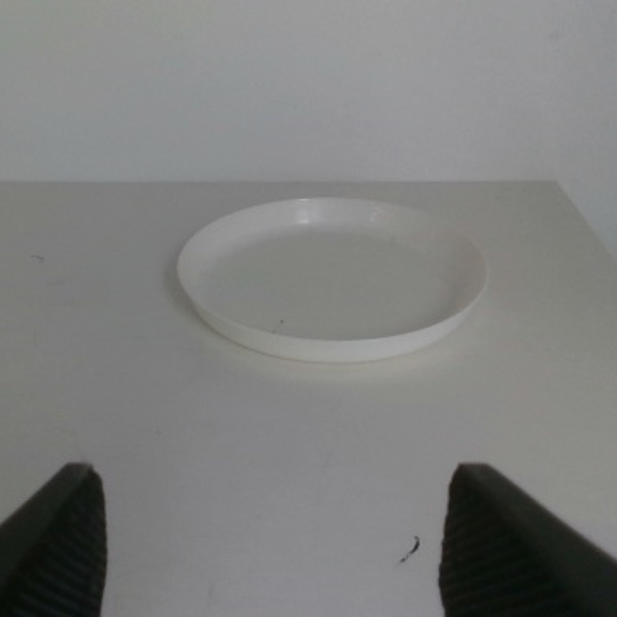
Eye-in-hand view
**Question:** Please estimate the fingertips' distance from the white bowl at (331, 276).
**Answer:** 37.6 cm.

